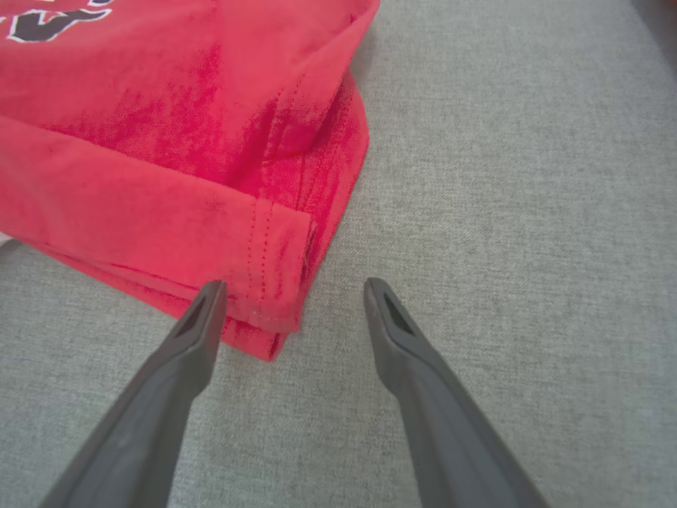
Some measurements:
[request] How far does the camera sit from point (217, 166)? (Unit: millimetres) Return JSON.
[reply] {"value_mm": 140}
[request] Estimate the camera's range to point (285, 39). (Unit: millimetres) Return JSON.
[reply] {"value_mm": 144}
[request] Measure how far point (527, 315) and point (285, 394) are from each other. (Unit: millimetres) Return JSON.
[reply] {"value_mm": 84}
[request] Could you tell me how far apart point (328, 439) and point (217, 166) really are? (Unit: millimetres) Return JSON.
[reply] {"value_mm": 110}
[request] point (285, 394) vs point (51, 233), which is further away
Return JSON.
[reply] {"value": "point (51, 233)"}
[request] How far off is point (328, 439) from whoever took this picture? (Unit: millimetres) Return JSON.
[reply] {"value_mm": 102}
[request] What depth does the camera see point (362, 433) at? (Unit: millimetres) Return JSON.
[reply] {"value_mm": 103}
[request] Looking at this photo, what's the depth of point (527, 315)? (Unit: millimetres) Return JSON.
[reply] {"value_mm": 119}
